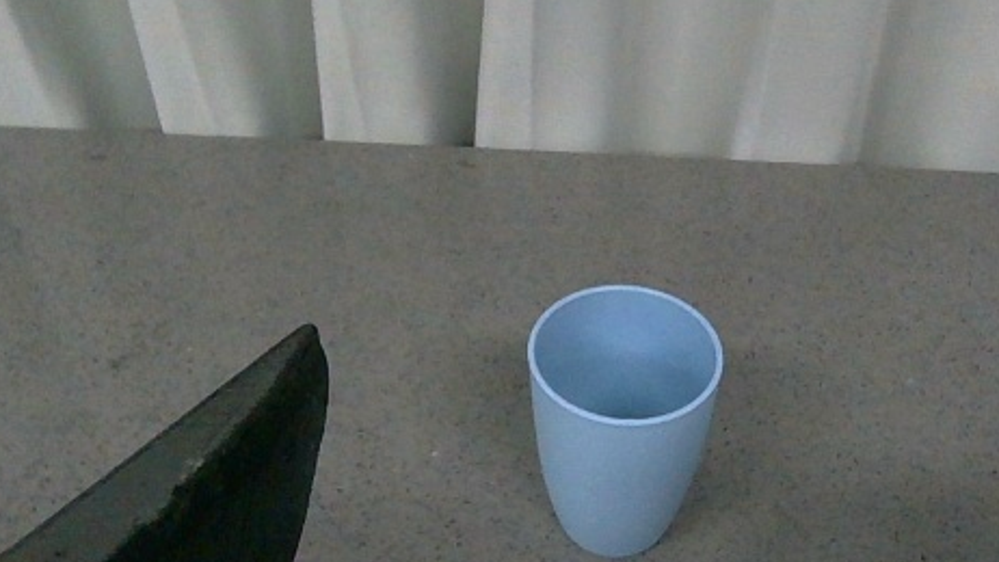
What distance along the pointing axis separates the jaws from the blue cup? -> 221 mm
